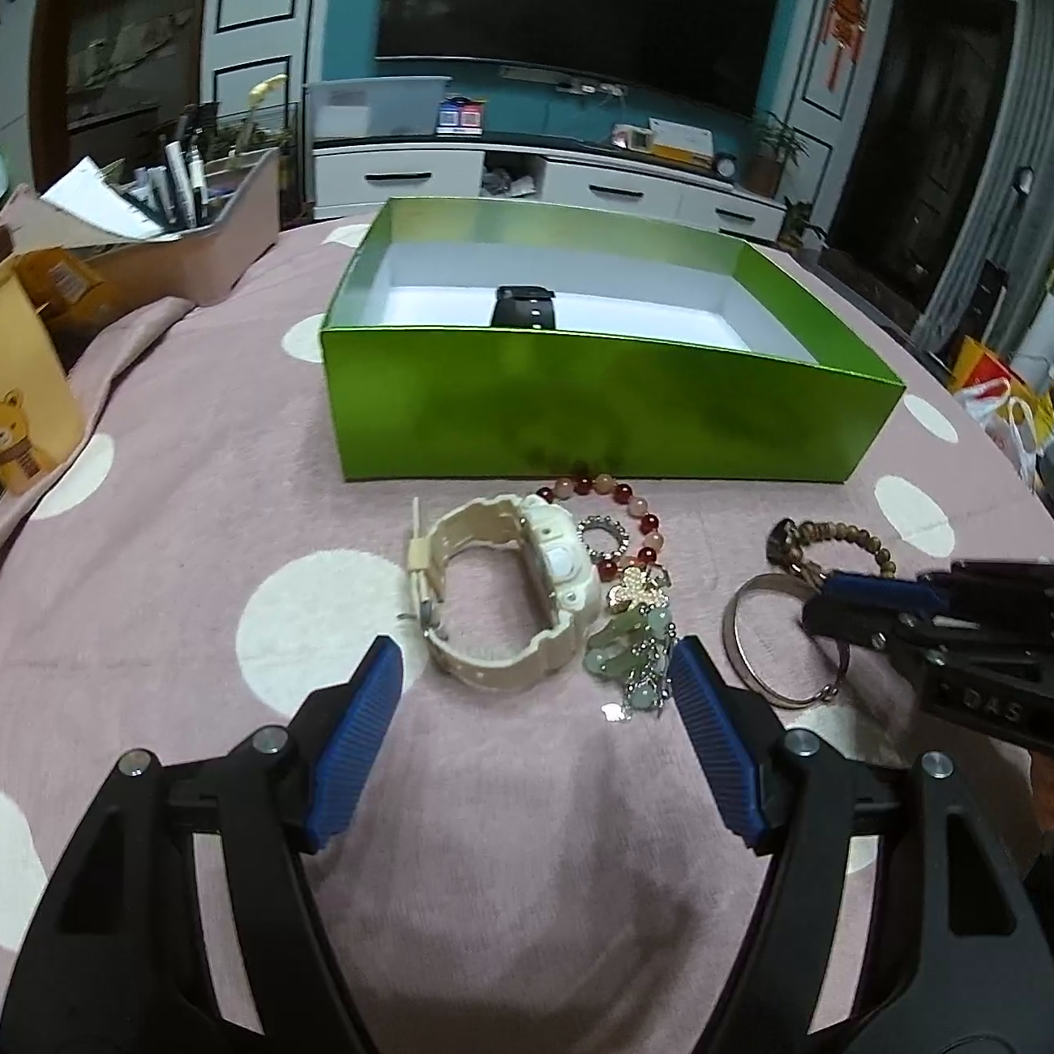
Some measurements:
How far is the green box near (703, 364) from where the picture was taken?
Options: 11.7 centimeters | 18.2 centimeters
18.2 centimeters
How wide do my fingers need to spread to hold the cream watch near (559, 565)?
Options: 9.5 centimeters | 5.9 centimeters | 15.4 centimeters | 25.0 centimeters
5.9 centimeters
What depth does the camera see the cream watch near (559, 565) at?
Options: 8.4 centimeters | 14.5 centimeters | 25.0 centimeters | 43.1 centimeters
14.5 centimeters
